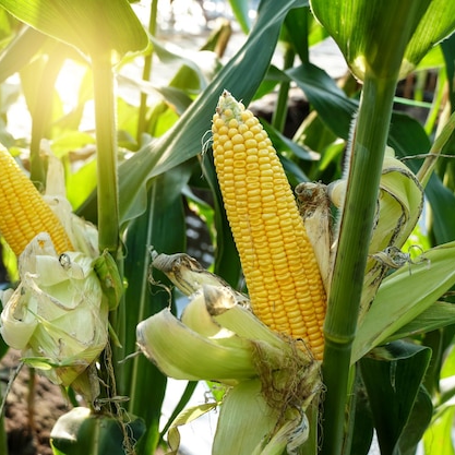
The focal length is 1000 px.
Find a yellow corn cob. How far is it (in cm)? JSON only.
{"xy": [266, 228], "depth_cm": 59.1}
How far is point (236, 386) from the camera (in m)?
0.61
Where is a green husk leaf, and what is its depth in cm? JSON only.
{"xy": [193, 351], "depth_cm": 57.1}
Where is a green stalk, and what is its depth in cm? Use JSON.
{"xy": [108, 191], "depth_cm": 66.8}
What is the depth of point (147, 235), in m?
0.90
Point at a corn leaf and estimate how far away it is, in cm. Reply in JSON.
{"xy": [148, 299], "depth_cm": 88.4}
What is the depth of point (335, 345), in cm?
56.8
